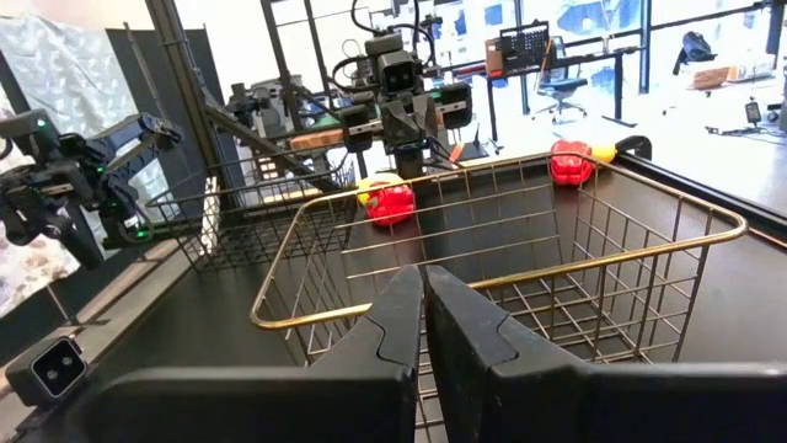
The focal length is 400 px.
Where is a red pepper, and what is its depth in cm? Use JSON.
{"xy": [391, 201], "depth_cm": 63.6}
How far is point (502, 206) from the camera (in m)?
0.601
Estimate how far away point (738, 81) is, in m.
3.396
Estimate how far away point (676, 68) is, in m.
3.491
